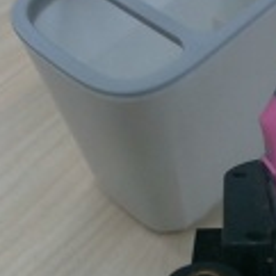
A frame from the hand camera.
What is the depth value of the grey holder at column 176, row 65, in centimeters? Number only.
16
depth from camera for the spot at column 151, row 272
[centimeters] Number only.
24
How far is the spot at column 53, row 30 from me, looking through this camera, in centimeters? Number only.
20
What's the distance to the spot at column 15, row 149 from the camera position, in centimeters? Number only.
30
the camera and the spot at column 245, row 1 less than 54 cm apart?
yes
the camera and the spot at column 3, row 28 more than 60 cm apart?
no
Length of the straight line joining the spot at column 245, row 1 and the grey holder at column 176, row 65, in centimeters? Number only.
14
